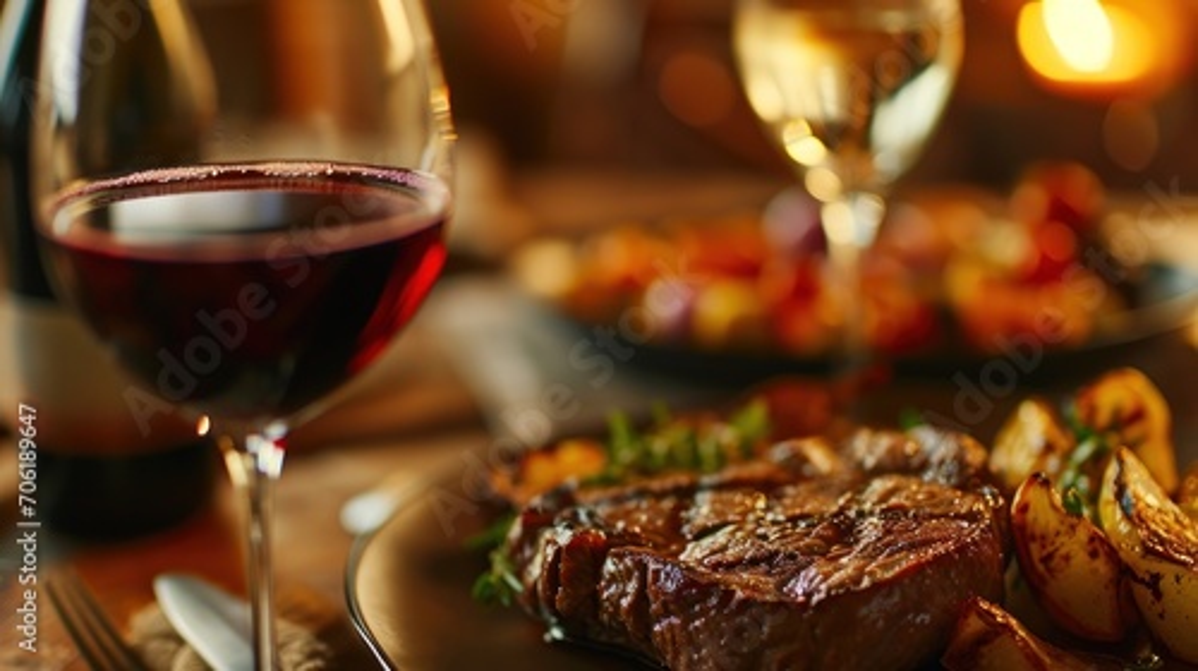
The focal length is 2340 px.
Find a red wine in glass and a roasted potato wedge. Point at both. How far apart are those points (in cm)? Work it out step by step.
Red wine in glass: pixel (247, 274), depth ≈ 52.1 cm
Roasted potato wedge: pixel (1069, 564), depth ≈ 57.2 cm
Difference in the image plane ≈ 20.5 cm
Depth difference = 57.2 - 52.1 = 5.1 cm
Distance = sqrt(difference in the image plane^2 + depth difference^2) = sqrt(20.5^2 + 5.1^2) = 21.1 cm
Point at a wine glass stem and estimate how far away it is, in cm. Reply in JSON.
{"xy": [849, 264], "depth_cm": 86.0}
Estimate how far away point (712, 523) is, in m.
0.586
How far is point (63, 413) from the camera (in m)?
0.738
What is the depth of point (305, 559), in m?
0.725
